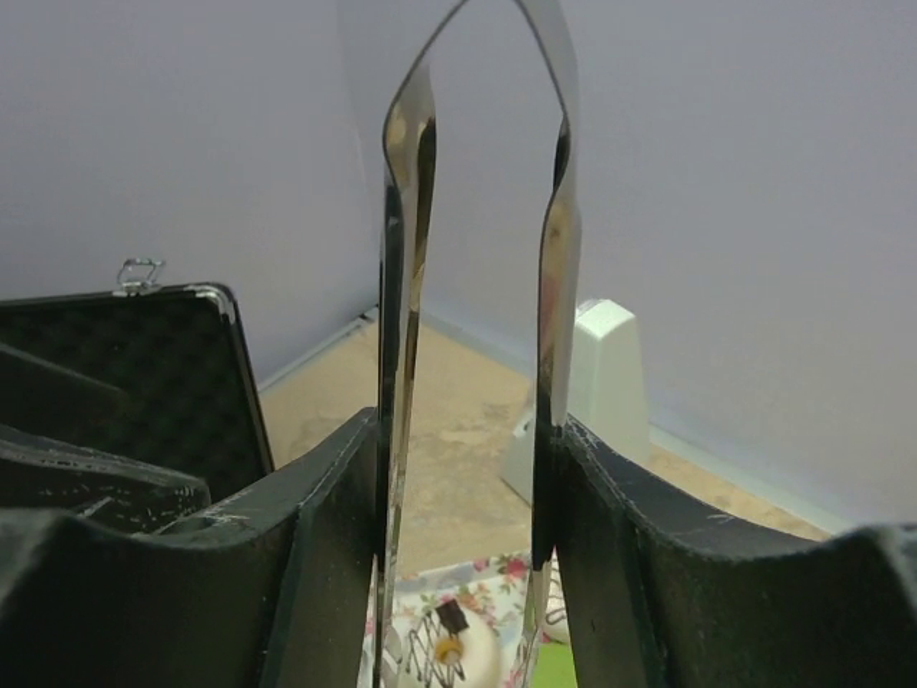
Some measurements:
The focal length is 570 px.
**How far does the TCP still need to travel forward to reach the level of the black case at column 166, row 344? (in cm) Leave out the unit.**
17.6

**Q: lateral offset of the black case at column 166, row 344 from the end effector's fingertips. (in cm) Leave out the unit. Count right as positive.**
-21.4

